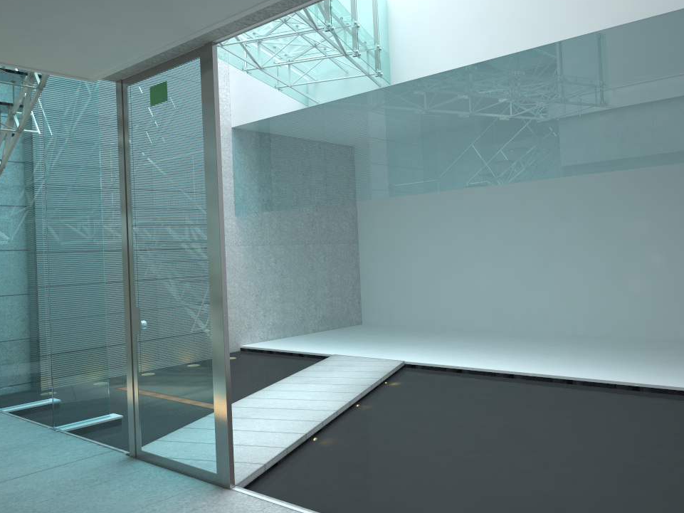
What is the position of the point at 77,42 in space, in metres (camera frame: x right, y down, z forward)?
(-1.14, -0.92, 2.71)

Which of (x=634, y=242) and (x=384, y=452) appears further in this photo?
(x=634, y=242)

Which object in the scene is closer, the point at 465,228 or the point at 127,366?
the point at 127,366

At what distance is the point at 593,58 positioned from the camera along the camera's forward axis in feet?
15.6

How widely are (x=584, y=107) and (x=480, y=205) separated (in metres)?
3.23

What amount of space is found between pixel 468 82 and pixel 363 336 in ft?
11.9

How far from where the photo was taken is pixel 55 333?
13.3ft

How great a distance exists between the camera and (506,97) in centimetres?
524

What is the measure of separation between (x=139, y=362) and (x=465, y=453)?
1812 millimetres

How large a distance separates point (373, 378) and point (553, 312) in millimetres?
3126

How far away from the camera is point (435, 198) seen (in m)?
8.44

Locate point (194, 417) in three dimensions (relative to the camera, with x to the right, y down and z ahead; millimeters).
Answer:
(-708, 773, 3062)

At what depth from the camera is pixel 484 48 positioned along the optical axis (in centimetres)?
536

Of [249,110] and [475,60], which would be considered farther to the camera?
[249,110]

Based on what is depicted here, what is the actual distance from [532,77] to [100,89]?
3.33 metres

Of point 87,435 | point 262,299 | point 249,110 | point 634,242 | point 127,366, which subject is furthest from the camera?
point 262,299

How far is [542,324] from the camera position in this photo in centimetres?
751

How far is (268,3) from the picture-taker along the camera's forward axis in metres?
2.35

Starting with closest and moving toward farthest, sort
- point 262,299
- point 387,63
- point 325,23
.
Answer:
point 325,23
point 387,63
point 262,299

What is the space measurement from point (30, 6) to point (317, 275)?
653 cm

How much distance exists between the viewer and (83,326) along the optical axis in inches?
149

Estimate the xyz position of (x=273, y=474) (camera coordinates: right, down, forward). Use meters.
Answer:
(-0.35, 1.10, 3.23)

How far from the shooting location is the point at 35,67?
3029 mm
